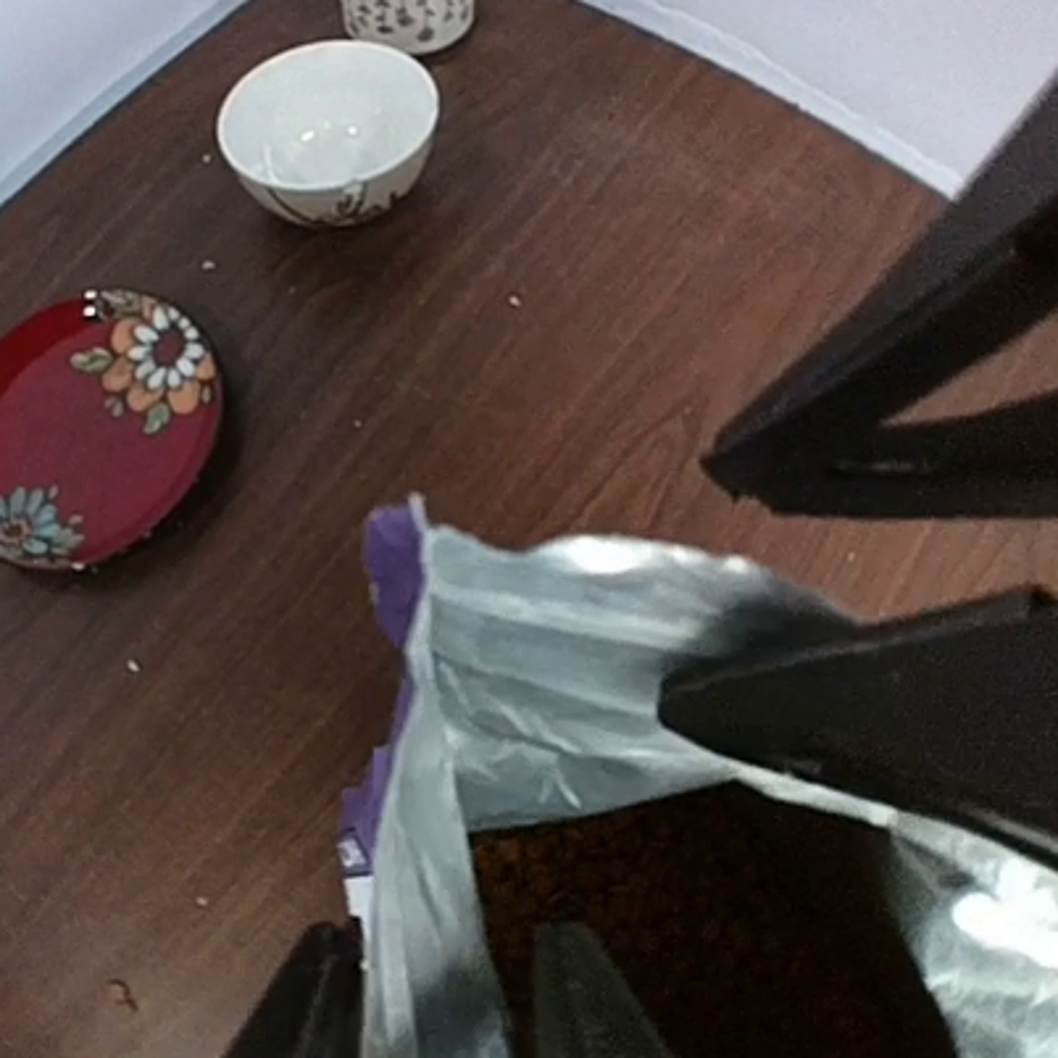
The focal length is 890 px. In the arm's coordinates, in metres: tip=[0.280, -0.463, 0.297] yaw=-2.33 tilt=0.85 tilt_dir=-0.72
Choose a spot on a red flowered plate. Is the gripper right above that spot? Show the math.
Red flowered plate: at (85, 425)
Going straight down, the gripper lands at: (477, 902)
Error right in the picture ~ -0.201 m
Error up in the picture ~ 0.223 m
Picture right, in the arm's axes = (cos(yaw), sin(yaw)) = (cos(-2.33), sin(-2.33)) = (-0.688, -0.725)
Picture up, in the arm's axes = (-sin(yaw), cos(yaw)) = (0.725, -0.688)
Move = error right * picture right + error up * picture up = -0.201 * (-0.688, -0.725) + 0.223 * (0.725, -0.688) = (0.300, -0.008) m
Target = tip + move = (0.280, -0.463) + (0.300, -0.008) = (0.580, -0.471) m
Distance to move = sqrt(0.300**2 + (-0.008)**2) = 0.300 m
Lined up (within 0.02 m)? 0.300 >= 0.02, so no
